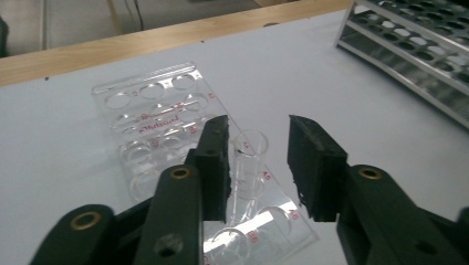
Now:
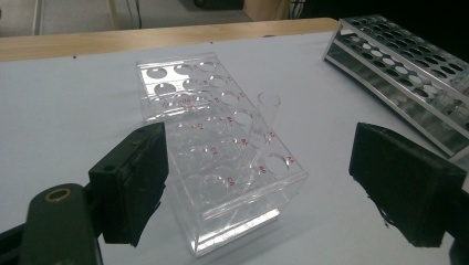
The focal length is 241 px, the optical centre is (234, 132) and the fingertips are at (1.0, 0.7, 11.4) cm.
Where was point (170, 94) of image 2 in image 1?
[138, 122]
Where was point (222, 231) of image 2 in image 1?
out of view
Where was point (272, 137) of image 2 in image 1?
[267, 178]
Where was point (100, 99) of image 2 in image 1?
[72, 127]
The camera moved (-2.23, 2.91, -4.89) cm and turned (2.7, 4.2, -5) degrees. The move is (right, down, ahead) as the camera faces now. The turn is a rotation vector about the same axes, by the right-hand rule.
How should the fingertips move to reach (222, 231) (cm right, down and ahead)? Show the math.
Same point in image 1: out of view, so can't triangulate
Depth ≈ 16.7 cm
Right of the camera = (x − centre x) × depth / focal length = (222 − 234) × 16.7 / 241 = -0.8 cm
Down from the camera = (y − centre y) × depth / focal length = (231 − 132) × 16.7 / 241 = 6.9 cm
Offset = (right, down, depth) − fingertips = (-0.8, 6.9, 16.7) − (1.0, 0.7, 11.4) = (-1.8, 6.2, 5.3) cm
Would the fingertips close on that exact spot? no
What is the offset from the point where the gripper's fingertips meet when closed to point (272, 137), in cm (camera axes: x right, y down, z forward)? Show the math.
Same point in image 1: (267, 178)
Lens distortion: small
Without the rotation = (267, 178) rotated by (-2.7, -4.2, 5) degrees = (245, 191)
Shift in y = 191 − 137 = 54 px
Pixels from centre = 191 − 132 = 59 px
Depth = (focal length × move down − pixels from centre × move ahead) / shift = (241 × 2.91 − 59 × (-4.89)) / 54 = (701.31 − (-288.51)) / 54 = 989.82 / 54 = 18.3 cm
Right of the camera = (x − centre x) × depth / focal length = (272 − 234) × 18.3 / 241 = 2.9 cm
Down from the camera = (y − centre y) × depth / focal length = (137 − 132) × 18.3 / 241 = 0.4 cm
Offset = (right, down, depth) − fingertips = (2.9, 0.4, 18.3) − (1.0, 0.7, 11.4) = (1.9, -0.3, 6.9) cm
Would the fingertips close on that exact spot? no
